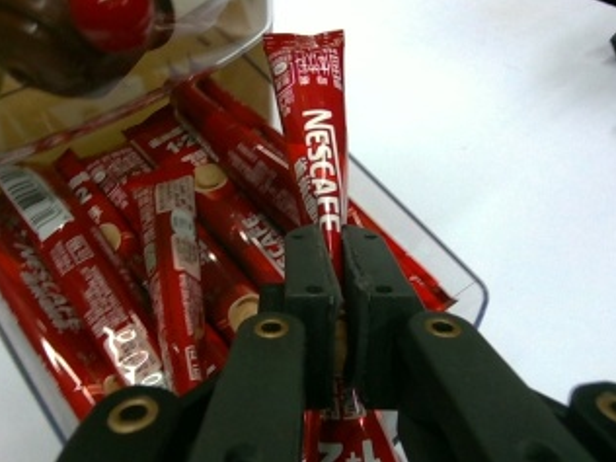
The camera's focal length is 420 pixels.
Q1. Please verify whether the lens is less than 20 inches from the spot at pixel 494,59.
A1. yes

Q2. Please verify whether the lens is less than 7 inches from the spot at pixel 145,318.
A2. yes

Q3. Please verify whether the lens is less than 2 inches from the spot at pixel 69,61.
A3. no

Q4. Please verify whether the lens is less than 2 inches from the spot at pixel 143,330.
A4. no

